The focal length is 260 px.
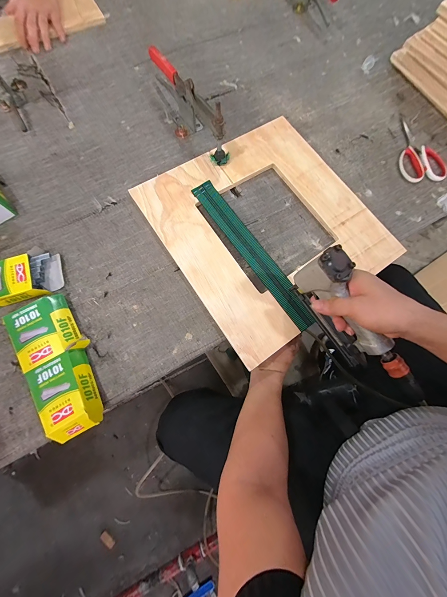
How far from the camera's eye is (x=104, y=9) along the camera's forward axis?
27.57 inches

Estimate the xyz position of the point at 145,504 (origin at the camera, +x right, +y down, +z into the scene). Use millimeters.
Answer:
(-256, 675, 838)

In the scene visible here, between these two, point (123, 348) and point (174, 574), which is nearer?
point (123, 348)

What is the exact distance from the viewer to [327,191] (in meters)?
0.549

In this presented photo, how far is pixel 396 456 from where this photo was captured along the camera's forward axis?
29.6cm

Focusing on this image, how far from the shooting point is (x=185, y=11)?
70.6cm

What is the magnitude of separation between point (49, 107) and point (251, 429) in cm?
82.3

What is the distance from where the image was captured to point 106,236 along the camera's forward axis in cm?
52.1

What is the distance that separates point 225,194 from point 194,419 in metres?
0.458

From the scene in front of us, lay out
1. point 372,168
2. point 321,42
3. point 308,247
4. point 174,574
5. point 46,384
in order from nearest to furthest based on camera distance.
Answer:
1. point 46,384
2. point 308,247
3. point 372,168
4. point 321,42
5. point 174,574

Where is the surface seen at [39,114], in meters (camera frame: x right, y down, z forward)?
(-0.431, -0.430, 0.599)

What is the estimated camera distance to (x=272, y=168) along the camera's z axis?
0.573 m

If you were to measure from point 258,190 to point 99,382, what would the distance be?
1.630 feet

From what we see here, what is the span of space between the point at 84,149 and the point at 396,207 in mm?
713

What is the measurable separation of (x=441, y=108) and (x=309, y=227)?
47.2cm

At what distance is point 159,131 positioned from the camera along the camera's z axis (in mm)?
594

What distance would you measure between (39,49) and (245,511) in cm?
105.9

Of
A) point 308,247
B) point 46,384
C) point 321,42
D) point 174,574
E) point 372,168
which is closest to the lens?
point 46,384

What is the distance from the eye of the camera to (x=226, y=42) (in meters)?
0.679

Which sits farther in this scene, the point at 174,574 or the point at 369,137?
the point at 174,574

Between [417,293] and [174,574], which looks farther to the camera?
[174,574]

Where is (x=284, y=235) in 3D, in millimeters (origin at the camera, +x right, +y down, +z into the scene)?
(127, -131, 535)

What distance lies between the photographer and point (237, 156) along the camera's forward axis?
1.865 ft
